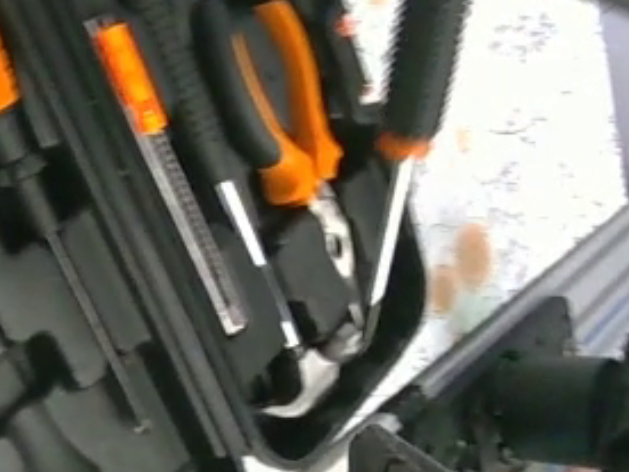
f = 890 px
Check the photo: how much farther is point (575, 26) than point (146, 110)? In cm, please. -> 36.1 cm.
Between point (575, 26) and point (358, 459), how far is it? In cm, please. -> 58.3 cm.
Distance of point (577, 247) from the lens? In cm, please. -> 65.4 cm.
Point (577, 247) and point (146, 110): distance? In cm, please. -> 42.3 cm.
